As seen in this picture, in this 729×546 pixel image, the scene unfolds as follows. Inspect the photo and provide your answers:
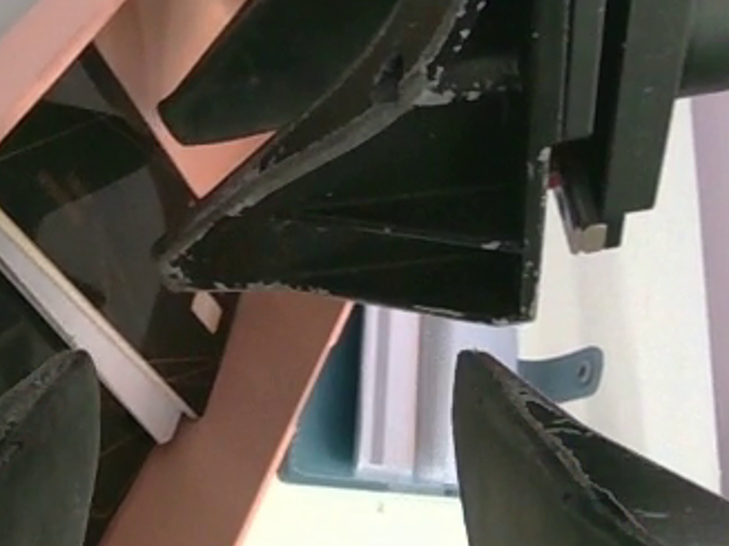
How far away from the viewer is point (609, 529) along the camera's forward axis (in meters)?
0.083

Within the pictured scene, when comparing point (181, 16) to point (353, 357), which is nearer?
point (181, 16)

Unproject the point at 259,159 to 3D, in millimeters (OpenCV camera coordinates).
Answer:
(-20, -22, 180)

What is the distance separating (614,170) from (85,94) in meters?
0.118

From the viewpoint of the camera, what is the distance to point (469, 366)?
140 mm

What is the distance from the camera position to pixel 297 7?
0.209m

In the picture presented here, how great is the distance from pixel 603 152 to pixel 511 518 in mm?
85

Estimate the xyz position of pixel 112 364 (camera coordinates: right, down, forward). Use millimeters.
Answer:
(-58, 21, 216)

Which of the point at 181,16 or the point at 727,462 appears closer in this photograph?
the point at 181,16

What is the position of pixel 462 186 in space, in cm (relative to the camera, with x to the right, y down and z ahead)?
(1.8, -1.6, 18.2)

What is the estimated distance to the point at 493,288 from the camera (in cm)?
19.5

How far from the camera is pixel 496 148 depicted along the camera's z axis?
175mm

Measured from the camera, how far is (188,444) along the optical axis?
22.8 centimetres

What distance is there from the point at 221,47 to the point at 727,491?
732mm

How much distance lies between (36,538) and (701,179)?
81.0cm

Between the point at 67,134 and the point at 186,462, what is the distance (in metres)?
0.081

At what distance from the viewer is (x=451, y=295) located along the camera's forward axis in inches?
7.79

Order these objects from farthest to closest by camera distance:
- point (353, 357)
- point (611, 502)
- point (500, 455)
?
point (353, 357) > point (500, 455) > point (611, 502)

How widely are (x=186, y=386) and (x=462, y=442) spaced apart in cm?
11.3

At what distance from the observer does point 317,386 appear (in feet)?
0.968

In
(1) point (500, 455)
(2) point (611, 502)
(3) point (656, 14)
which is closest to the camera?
(2) point (611, 502)

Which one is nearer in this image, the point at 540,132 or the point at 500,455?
the point at 500,455

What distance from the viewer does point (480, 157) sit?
0.579 feet
